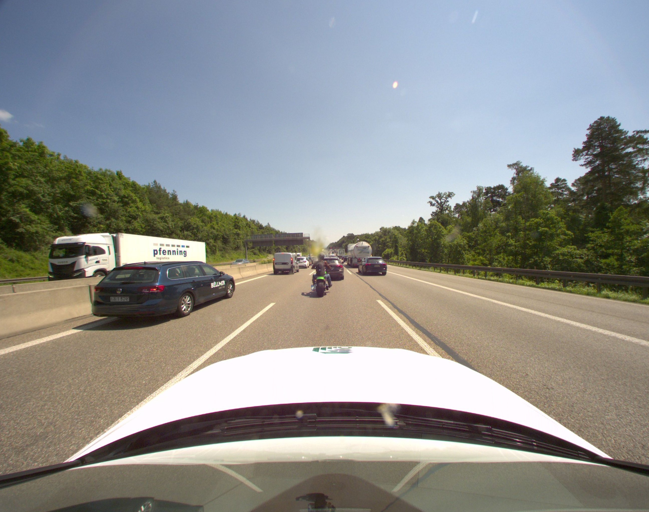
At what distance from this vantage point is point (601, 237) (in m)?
25.2

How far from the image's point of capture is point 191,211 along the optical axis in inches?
2708

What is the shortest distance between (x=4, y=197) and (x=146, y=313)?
3688cm

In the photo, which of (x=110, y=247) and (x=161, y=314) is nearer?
(x=161, y=314)

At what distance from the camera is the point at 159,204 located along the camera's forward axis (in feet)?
172

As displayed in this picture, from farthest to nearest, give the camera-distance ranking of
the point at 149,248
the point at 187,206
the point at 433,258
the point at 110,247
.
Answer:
the point at 187,206, the point at 433,258, the point at 149,248, the point at 110,247

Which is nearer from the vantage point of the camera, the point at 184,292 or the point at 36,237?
the point at 184,292

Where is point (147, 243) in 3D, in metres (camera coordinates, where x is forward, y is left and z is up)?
(23.10, 17.28, 1.07)

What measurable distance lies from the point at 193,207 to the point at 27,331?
75.5m

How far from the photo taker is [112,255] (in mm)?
19498

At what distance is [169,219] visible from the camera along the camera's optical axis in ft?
170

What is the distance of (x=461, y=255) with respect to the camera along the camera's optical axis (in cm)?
3532

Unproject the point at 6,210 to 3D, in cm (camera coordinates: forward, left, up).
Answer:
(2866, 3809, 520)

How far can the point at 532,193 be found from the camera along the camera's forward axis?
119ft

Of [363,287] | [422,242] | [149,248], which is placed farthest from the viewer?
[422,242]

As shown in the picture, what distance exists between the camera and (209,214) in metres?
75.7

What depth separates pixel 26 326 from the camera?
507 cm

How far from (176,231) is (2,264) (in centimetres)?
3263

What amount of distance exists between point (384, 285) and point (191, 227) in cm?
6406

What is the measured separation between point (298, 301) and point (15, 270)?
117 feet

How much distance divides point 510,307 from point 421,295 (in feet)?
8.98

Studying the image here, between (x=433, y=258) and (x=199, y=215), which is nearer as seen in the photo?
(x=433, y=258)

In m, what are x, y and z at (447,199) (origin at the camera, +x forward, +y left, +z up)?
(68.46, -33.39, 15.25)
